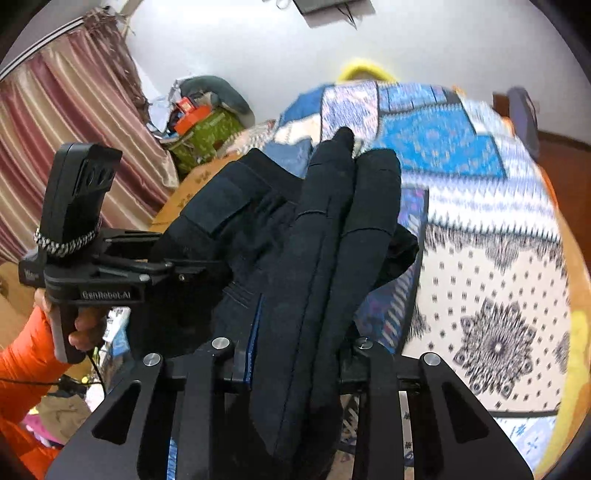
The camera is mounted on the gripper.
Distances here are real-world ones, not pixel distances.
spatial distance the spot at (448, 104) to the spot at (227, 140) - 104.3cm
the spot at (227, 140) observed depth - 109.6cm
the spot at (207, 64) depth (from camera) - 122.1cm
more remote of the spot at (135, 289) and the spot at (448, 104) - the spot at (448, 104)
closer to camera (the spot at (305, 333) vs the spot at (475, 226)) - the spot at (305, 333)
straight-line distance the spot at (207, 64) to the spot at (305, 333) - 190.0cm
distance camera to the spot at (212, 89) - 127.0cm
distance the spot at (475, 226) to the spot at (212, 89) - 169.4cm
